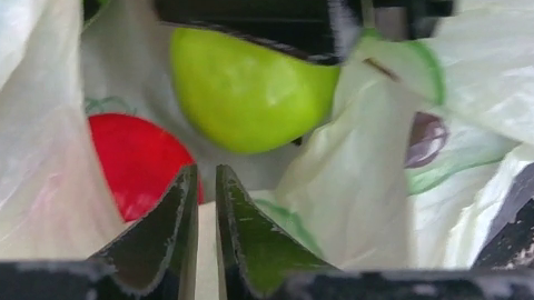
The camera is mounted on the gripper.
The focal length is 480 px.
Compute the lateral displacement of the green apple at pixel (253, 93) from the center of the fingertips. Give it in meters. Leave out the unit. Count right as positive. 0.018
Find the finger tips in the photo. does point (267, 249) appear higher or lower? lower
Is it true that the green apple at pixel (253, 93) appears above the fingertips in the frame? yes
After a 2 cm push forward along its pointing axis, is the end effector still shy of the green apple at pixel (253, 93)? yes
